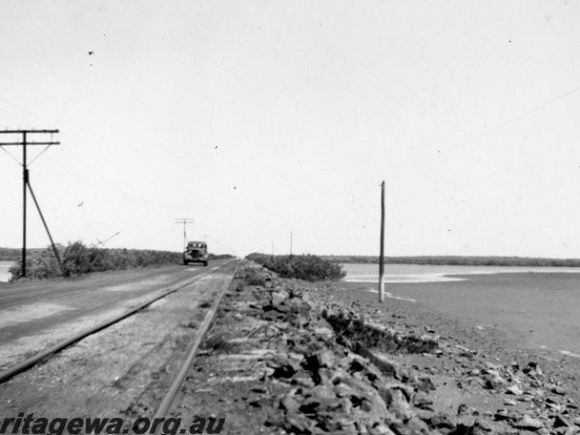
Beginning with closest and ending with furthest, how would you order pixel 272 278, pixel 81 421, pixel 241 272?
pixel 81 421 → pixel 272 278 → pixel 241 272

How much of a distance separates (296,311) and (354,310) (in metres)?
7.01

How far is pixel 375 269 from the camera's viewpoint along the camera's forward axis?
254ft

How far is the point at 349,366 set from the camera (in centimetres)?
696

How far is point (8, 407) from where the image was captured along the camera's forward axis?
4.71 metres

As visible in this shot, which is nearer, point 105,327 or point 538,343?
point 105,327

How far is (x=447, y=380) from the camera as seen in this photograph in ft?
30.0

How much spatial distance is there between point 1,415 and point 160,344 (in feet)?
12.0

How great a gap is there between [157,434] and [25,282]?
2348 cm

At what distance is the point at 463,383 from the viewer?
886cm

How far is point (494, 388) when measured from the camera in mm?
8729

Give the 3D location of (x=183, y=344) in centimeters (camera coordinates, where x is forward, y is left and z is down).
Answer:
(813, 193, 232)

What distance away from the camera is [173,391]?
5209 mm

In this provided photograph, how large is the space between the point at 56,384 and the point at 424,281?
39913 millimetres

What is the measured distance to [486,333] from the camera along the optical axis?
614 inches

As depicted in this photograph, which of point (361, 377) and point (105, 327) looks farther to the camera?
point (105, 327)

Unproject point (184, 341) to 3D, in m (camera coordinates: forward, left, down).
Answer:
(8.47, 2.00, 2.35)

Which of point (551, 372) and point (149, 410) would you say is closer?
point (149, 410)

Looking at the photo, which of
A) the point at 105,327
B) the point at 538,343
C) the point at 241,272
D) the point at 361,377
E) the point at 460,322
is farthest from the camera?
the point at 241,272

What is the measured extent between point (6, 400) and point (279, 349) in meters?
4.26

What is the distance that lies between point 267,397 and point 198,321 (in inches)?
230

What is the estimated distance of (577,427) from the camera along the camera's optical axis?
6872 mm

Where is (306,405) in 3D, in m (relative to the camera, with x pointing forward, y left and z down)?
(4.88, -0.18, 2.06)
